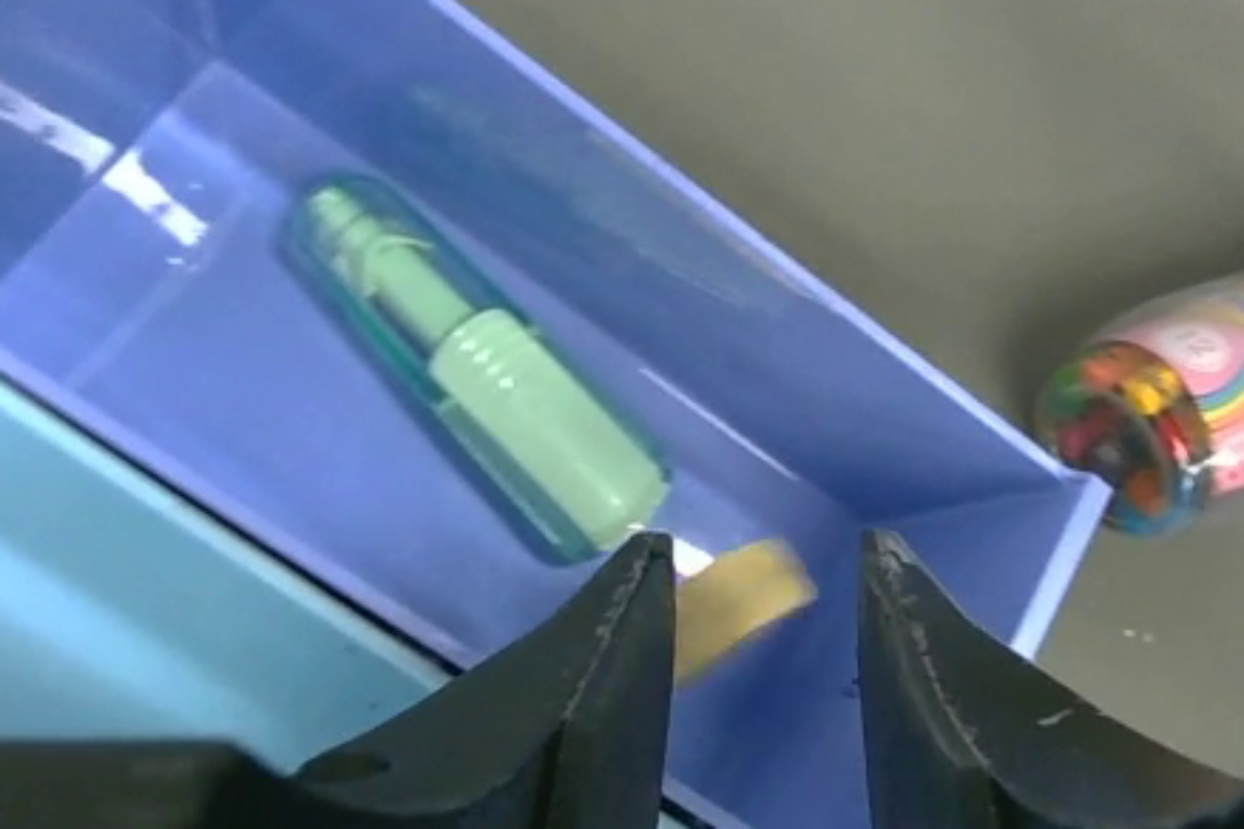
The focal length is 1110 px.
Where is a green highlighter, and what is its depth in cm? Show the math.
Location: (583, 478)
Edges: (424, 410), (521, 315)
Size in pixels = sqrt((521 - 424)^2 + (410 - 315)^2) = 136 px
True size ≈ 2.5 cm
Depth = focal length * true size / size in pixels = 1110 * 2.5 / 136 = 20.4 cm
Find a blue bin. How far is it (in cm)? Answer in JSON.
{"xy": [78, 137], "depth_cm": 18.0}
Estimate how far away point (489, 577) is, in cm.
20.9
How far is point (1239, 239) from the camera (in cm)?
28.5
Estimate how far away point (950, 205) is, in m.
0.258
